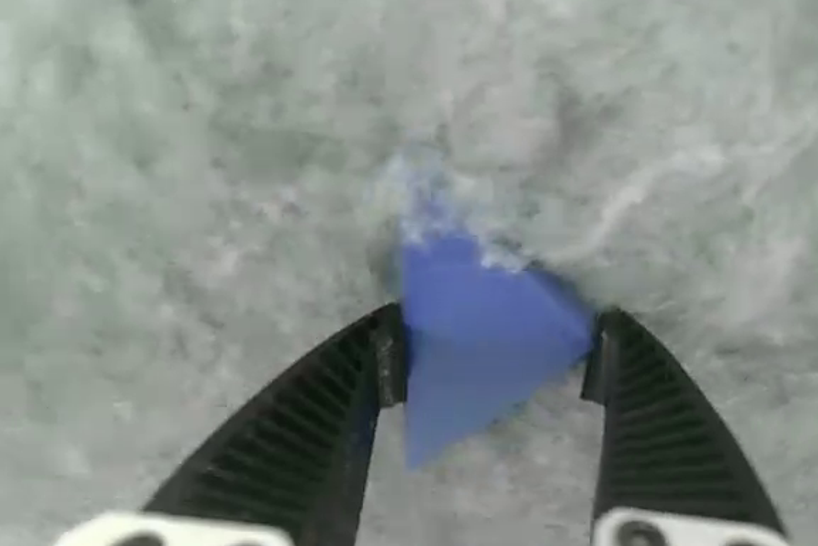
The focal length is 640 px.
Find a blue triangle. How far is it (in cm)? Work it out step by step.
Location: (496, 332)
Opposite edges: (410, 350), (590, 345)
Size in the image = √((590 - 410)² + (350 - 345)²) = 180 px
True size ≈ 3.2 cm
Distance = focal length × true size / size in the image = 640 × 3.2 / 180 = 11.4 cm
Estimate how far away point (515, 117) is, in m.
0.101
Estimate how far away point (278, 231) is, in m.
0.113
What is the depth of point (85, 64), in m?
0.102
